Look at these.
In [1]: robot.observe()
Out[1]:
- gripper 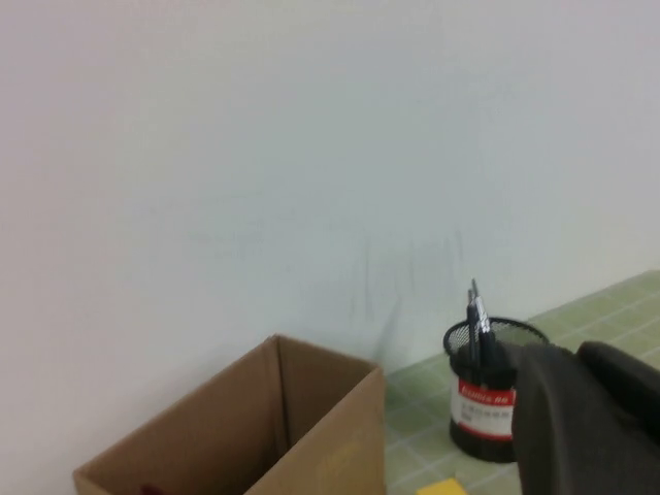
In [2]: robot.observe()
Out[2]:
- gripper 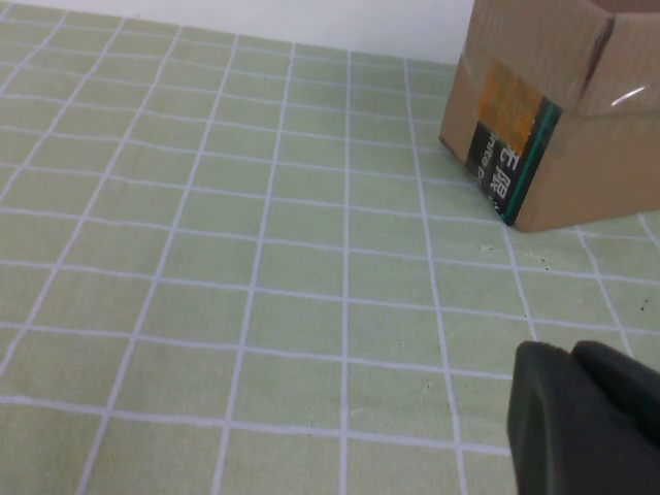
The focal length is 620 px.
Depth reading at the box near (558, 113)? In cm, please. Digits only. 32.3
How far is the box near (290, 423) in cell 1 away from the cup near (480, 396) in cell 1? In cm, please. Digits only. 16.2
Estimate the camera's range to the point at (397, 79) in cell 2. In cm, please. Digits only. 51.3
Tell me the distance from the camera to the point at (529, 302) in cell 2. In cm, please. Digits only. 33.5
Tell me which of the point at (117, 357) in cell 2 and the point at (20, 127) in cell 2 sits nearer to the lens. point at (117, 357) in cell 2
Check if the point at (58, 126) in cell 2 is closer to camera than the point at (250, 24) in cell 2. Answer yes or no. yes
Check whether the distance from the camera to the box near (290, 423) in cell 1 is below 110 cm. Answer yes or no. yes
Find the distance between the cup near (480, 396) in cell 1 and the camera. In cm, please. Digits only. 53.1
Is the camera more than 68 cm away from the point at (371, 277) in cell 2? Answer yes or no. no
